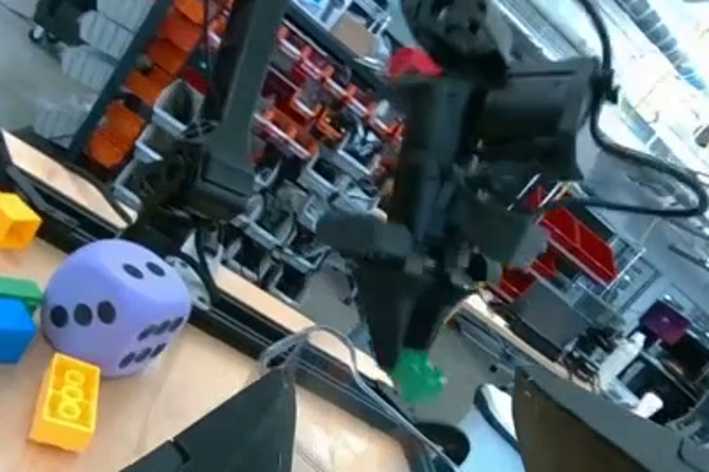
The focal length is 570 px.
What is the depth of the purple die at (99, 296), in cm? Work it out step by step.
True size: about 9.8 cm
Opposite edges: (58, 266), (165, 346)
Apparent size = sqrt((165 - 58)^2 + (346 - 266)^2) = 134 px
Distance from the camera = focal length * true size / apparent size = 570 * 9.8 / 134 = 41.7 cm
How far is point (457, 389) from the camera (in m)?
3.843
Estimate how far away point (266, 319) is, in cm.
67.6
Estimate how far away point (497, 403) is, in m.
2.067
